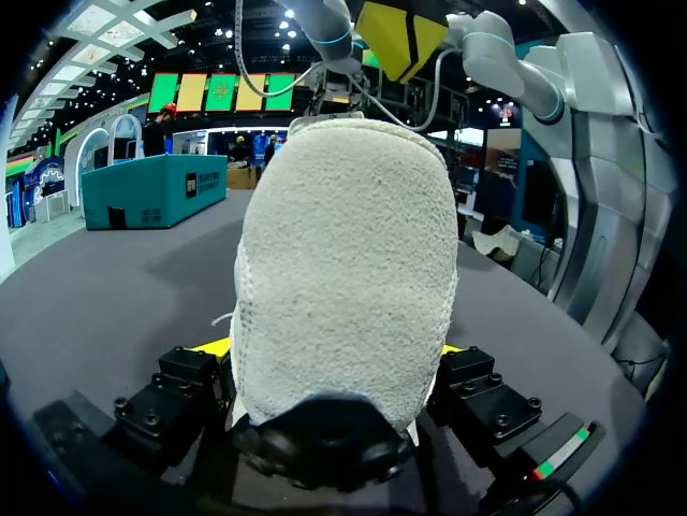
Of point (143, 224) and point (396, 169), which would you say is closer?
point (396, 169)

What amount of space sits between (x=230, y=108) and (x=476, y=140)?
5231 mm

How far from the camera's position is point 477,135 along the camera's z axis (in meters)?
3.092

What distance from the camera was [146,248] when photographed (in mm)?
253

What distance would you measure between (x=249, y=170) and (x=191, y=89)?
3.487 metres

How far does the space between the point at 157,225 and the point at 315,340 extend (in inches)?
17.51

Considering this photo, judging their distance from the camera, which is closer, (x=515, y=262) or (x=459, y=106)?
(x=515, y=262)

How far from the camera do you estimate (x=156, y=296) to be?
16.4 centimetres

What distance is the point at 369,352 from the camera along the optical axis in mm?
53

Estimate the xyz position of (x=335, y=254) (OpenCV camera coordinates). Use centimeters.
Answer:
(0.0, -0.1, 5.5)

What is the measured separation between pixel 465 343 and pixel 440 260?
142mm

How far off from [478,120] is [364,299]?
4.421 meters

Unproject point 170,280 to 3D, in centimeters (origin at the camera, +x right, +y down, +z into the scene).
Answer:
(-17.6, 2.4, 19.4)

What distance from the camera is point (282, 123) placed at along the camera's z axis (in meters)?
4.472

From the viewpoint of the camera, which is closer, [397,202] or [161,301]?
[397,202]

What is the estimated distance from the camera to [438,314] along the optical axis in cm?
5.6

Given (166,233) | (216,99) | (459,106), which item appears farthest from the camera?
(216,99)

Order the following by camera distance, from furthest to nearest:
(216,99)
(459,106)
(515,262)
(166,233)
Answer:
(216,99)
(459,106)
(515,262)
(166,233)

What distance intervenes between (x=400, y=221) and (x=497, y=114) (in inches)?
174.39

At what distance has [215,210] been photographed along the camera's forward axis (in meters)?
0.500

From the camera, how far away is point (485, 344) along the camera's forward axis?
0.496ft

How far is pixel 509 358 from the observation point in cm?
13.2

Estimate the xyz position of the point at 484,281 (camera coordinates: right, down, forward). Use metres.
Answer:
(0.210, 0.034, 0.271)
